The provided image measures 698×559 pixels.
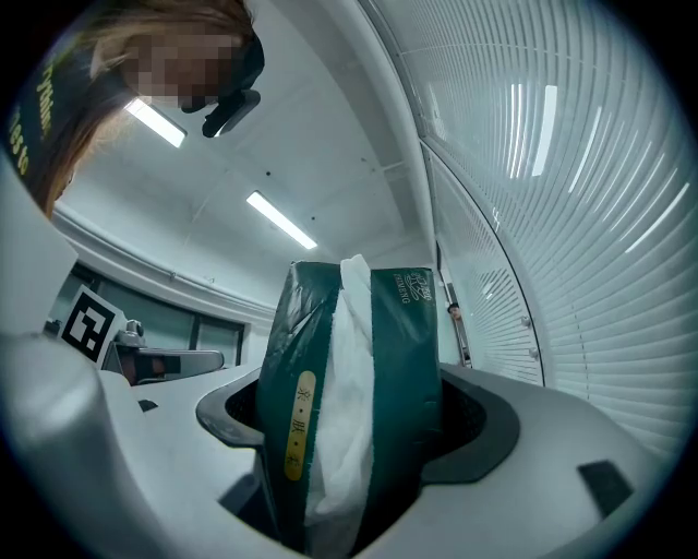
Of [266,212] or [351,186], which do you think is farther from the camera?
[351,186]

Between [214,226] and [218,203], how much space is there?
0.452 m

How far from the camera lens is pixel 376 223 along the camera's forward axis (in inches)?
121.55

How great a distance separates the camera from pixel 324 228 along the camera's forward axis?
3.080m

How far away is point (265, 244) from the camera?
10.220ft

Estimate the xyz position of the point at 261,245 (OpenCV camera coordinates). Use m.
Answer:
(-1.867, -0.785, 3.127)

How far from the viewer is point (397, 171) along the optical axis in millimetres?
2155

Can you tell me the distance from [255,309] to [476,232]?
10.370 feet

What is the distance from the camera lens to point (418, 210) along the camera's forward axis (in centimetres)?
264.2

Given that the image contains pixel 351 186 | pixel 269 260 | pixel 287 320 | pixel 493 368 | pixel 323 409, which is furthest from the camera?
pixel 269 260

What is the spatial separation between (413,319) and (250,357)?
335.1 centimetres

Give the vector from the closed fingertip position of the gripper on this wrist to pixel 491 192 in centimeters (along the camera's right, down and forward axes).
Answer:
(52.2, -38.6, 34.8)

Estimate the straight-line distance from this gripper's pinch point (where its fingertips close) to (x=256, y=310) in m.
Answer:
3.164

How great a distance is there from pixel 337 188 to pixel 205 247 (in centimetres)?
232.2

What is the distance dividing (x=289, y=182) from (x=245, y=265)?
170.3 cm

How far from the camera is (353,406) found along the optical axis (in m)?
0.070

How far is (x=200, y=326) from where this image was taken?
2.088 metres

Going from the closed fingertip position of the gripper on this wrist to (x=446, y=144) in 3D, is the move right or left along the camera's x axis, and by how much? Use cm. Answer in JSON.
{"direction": "right", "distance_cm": 49.0}

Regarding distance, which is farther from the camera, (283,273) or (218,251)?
(283,273)

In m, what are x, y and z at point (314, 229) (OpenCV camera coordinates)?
(-0.713, -1.031, 3.073)

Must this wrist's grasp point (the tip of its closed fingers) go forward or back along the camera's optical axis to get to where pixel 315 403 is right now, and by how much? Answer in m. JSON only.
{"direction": "back", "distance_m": 0.037}

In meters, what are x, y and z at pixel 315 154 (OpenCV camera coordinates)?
(-0.464, -1.671, 1.806)

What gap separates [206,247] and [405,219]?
3608 mm

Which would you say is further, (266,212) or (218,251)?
(218,251)

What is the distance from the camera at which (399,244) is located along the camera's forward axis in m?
3.077

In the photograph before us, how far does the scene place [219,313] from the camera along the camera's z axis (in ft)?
7.474

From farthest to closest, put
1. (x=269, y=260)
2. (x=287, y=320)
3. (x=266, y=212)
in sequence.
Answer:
1. (x=269, y=260)
2. (x=266, y=212)
3. (x=287, y=320)
